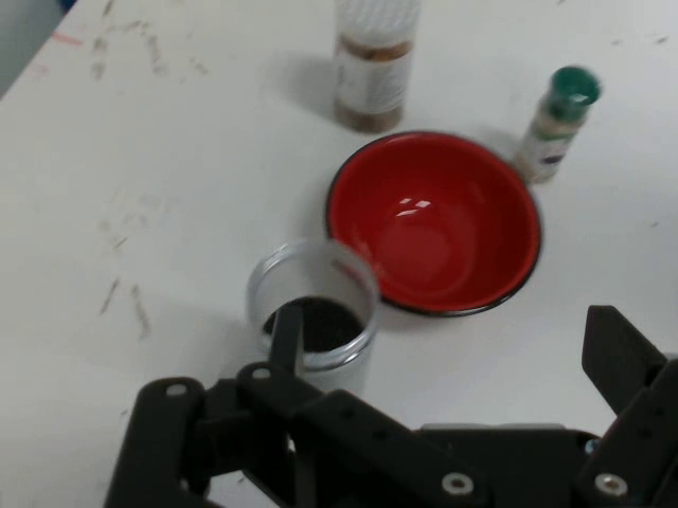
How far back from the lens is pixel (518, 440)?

Roughly 114 mm from the viewpoint.

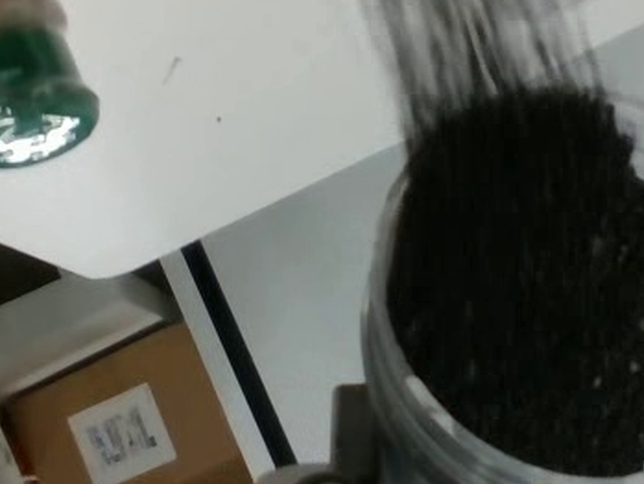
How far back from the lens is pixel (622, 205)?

Roughly 186 mm from the viewpoint.

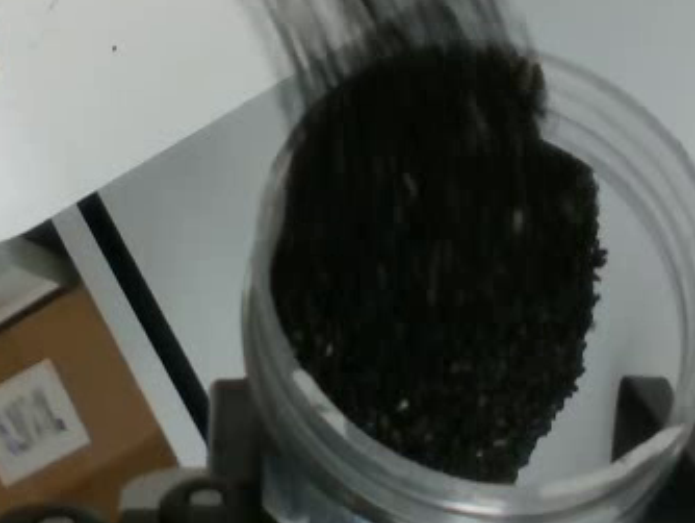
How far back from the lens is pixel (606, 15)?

Roughly 994 mm from the viewpoint.

